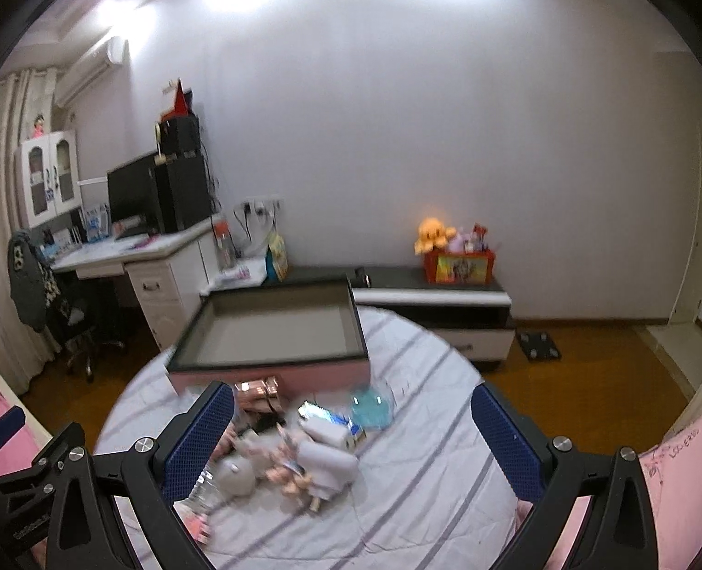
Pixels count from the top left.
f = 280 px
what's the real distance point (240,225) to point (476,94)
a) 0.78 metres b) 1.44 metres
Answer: b)
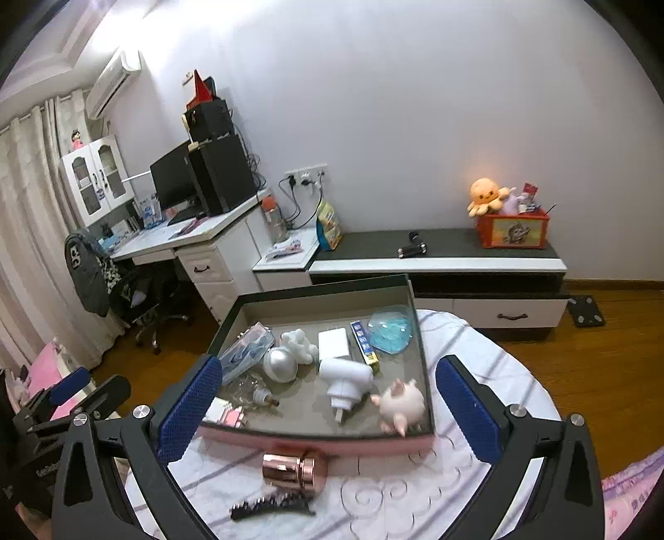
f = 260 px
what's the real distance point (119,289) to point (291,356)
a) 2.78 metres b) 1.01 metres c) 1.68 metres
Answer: c)
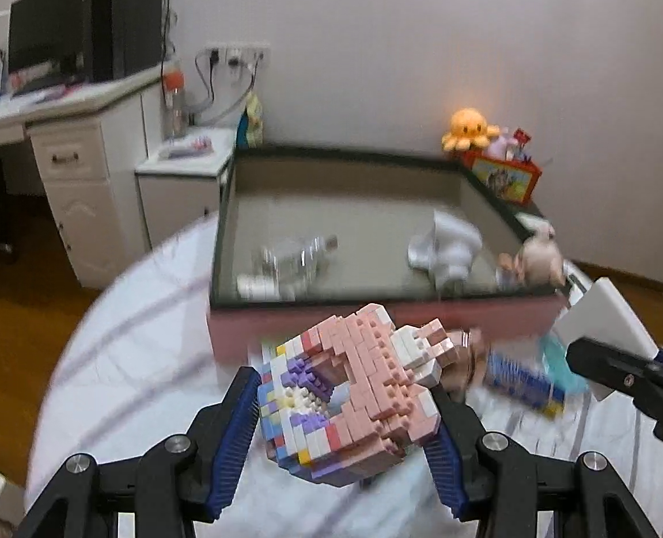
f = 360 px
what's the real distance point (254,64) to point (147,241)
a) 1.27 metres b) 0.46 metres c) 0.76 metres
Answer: c)
